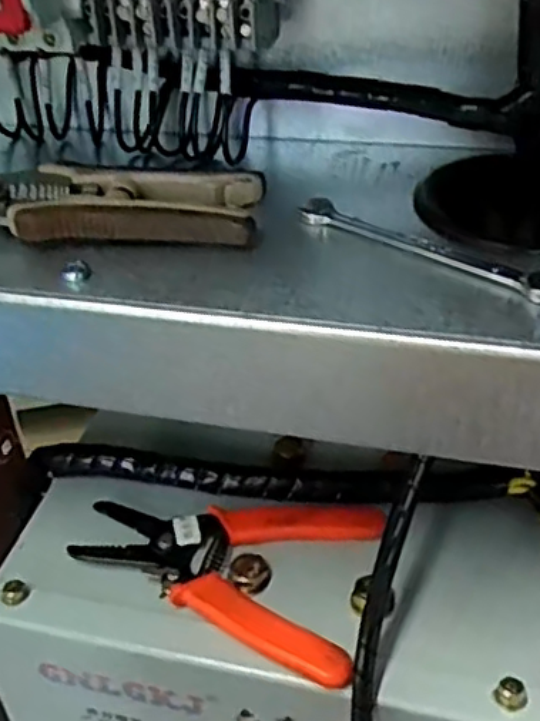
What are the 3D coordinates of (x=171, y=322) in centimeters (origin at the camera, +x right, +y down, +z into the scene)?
(-3.5, -1.4, 29.1)

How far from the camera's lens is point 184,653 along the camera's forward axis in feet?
1.245

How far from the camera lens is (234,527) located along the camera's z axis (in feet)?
1.378

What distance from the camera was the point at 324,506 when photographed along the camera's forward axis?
0.429 metres

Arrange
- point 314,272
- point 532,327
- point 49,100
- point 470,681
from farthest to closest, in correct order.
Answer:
1. point 49,100
2. point 470,681
3. point 314,272
4. point 532,327

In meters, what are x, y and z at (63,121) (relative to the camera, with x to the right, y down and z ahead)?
(-0.107, -0.124, 0.415)

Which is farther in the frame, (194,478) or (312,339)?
(194,478)

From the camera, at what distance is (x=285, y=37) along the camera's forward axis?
370 mm

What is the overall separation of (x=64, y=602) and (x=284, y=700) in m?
0.113

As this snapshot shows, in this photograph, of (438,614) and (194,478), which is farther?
(194,478)

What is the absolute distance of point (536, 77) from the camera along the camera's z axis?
31.1 cm

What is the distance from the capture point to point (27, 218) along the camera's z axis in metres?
0.325

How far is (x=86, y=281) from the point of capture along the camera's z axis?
0.309 metres

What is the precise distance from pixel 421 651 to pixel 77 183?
25.5cm

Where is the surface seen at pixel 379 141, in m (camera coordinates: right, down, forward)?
(0.053, -0.106, 0.390)

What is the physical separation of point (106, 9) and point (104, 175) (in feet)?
0.228

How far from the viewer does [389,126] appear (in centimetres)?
39.7

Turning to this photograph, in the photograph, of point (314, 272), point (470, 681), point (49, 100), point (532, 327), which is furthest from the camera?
point (49, 100)

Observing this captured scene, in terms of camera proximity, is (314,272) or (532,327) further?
(314,272)

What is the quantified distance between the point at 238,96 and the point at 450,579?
9.84 inches

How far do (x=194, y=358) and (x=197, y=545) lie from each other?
15.4cm

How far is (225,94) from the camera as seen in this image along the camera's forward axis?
360 millimetres

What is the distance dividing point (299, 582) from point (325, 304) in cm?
17.2
